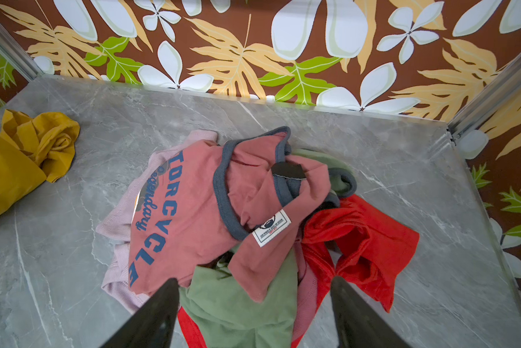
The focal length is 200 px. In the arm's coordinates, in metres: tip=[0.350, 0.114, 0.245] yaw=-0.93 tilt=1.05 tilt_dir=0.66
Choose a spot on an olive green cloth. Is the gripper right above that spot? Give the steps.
Olive green cloth: at (244, 326)
Where the gripper would land: (255, 303)
Gap right in the image: about -0.012 m
Gap up in the image: about -0.018 m
Image right, in the arm's axes = (cos(yaw), sin(yaw)) = (cos(-0.93), sin(-0.93)) = (0.598, -0.802)
Image up, in the arm's axes = (-sin(yaw), cos(yaw)) = (0.802, 0.598)
Move = gap right * image right + gap up * image up = -0.012 * (0.598, -0.802) + (-0.018) * (0.802, 0.598) = (-0.022, -0.001) m
Goal = tip + move = (0.350, 0.114) + (-0.022, -0.001) = (0.328, 0.113) m
Length of the move = sqrt((-0.022)^2 + (-0.001)^2) = 0.022 m
Lined up (within 0.02 m)? 0.022 >= 0.02, so no
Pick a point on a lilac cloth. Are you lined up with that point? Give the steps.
Lilac cloth: at (113, 227)
Where the gripper would land: (255, 303)
Gap right in the image: about -0.244 m
Gap up in the image: about 0.111 m
Image right, in the arm's axes = (cos(yaw), sin(yaw)) = (cos(-0.93), sin(-0.93)) = (0.598, -0.802)
Image up, in the arm's axes = (-sin(yaw), cos(yaw)) = (0.802, 0.598)
Move = gap right * image right + gap up * image up = -0.244 * (0.598, -0.802) + 0.111 * (0.802, 0.598) = (-0.057, 0.262) m
Goal = tip + move = (0.350, 0.114) + (-0.057, 0.262) = (0.293, 0.376) m
Length of the move = sqrt((-0.057)^2 + 0.262^2) = 0.268 m
Lined up (within 0.02 m)? 0.268 >= 0.02, so no
